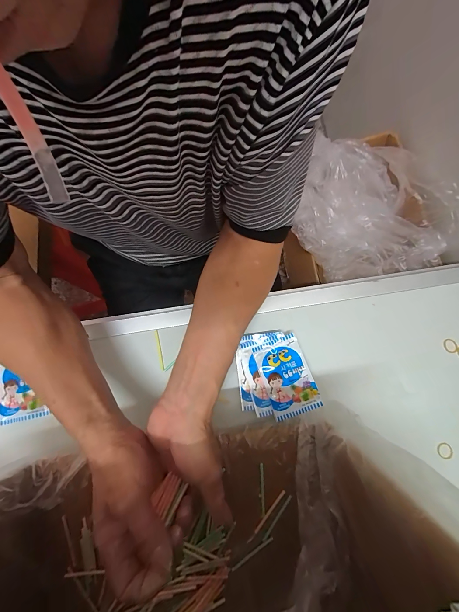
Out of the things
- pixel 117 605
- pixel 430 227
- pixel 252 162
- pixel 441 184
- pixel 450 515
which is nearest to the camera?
pixel 450 515

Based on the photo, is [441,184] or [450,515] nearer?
[450,515]

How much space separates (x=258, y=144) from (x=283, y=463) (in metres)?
0.364

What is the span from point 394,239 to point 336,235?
0.144 m

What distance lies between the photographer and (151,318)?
1.411ft

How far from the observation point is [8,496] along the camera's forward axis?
0.908 feet

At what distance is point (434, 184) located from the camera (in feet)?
1.820

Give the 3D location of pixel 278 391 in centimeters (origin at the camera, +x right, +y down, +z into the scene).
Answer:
(6.8, 11.8, 35.6)

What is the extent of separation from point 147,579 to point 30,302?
0.292 m

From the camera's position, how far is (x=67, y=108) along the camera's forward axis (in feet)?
0.540

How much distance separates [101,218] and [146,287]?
0.228 meters

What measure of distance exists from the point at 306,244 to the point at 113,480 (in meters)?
0.630

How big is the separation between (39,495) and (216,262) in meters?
0.354

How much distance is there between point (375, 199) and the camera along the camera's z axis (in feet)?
2.068

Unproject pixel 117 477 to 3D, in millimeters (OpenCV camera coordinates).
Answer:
(-100, 154, 231)

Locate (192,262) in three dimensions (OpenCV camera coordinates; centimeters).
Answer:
(-7.0, -8.3, 49.1)

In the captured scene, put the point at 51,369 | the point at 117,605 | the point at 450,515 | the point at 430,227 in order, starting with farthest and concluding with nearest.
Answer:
the point at 430,227, the point at 117,605, the point at 51,369, the point at 450,515

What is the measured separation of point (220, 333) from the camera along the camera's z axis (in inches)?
11.16

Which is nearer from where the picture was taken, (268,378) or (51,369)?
(51,369)

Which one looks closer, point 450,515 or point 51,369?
point 450,515

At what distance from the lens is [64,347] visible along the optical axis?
0.294 m

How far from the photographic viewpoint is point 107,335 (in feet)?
1.346

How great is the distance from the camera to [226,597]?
12.60 inches
